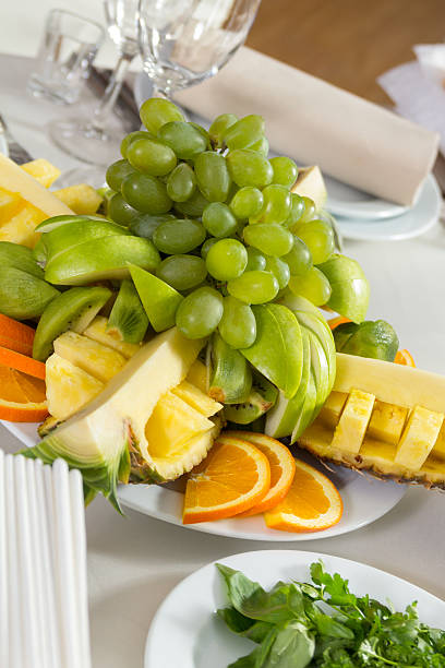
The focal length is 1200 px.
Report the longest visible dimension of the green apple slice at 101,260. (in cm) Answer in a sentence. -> The estimated length of the green apple slice at 101,260 is 7.2 cm.
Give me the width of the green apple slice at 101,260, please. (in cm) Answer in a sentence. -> The width across the green apple slice at 101,260 works out to 2.5 cm.
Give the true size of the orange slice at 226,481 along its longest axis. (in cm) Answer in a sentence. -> End to end, the orange slice at 226,481 spans about 6.6 cm.
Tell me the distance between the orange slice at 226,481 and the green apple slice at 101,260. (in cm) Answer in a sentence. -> The 3D distance between the orange slice at 226,481 and the green apple slice at 101,260 comes to 16.3 cm.
